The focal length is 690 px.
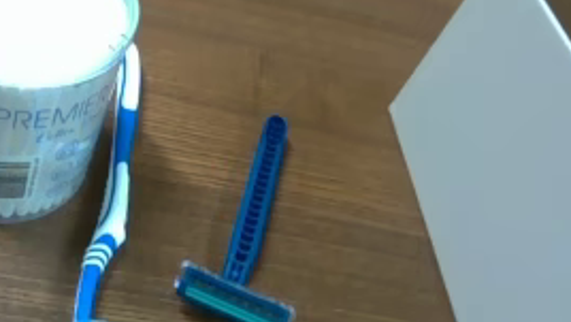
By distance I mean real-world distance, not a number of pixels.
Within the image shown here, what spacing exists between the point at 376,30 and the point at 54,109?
26.3 centimetres

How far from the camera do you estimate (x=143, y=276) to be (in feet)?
0.845

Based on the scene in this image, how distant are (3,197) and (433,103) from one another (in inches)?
8.10

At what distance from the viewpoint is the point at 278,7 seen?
1.344ft

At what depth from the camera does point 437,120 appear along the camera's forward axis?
1.123ft

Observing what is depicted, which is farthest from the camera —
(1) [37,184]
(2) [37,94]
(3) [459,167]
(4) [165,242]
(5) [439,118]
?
(5) [439,118]

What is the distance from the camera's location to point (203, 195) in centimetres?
29.5

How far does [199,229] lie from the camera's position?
11.11 inches

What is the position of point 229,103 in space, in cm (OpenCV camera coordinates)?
(-2.8, -2.8, 33.9)

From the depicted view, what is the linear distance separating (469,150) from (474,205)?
24 millimetres

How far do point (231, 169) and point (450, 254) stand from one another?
9.9 centimetres

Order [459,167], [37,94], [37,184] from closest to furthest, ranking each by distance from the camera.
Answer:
1. [37,94]
2. [37,184]
3. [459,167]

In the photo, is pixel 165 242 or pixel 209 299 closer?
pixel 209 299

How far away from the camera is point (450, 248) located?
31.5 cm

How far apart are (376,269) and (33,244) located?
0.143 meters

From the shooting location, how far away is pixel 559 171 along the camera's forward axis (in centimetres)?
26.5

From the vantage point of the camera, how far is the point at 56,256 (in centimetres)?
24.8

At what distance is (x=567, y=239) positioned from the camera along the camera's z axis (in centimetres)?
25.6

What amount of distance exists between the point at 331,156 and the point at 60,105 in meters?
0.162

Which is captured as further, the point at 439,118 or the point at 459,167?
the point at 439,118

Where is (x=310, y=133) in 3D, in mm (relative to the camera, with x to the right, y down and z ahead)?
(10, -14, 347)

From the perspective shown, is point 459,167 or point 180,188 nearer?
point 180,188

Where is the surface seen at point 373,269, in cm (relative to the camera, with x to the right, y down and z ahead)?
(3.5, 4.5, 30.6)
